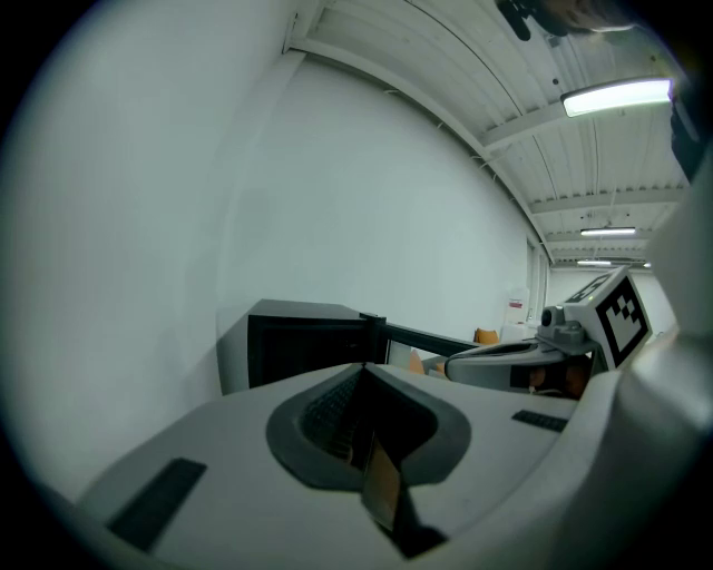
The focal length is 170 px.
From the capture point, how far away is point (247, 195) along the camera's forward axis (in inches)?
24.32

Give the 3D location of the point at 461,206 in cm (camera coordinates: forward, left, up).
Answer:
(129.8, -91.0, 68.8)

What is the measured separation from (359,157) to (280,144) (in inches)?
17.62

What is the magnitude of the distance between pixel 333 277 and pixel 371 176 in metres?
0.64

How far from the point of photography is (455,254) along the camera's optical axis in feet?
4.09

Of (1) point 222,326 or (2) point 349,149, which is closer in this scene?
(1) point 222,326

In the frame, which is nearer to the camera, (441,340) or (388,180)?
(441,340)

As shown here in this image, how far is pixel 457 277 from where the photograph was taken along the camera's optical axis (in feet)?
4.16

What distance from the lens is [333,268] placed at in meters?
0.82

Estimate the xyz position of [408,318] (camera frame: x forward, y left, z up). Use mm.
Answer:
(1042, -308, -231)

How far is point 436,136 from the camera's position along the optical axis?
1.18 metres

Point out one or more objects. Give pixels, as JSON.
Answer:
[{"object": "fridge", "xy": [298, 343]}]

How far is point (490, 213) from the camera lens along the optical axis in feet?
5.19

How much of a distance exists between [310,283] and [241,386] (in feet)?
2.02

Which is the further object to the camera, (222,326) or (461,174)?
(461,174)

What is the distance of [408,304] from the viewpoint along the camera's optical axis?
3.397 ft

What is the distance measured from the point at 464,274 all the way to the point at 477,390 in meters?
1.51

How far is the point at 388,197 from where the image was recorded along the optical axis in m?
0.95
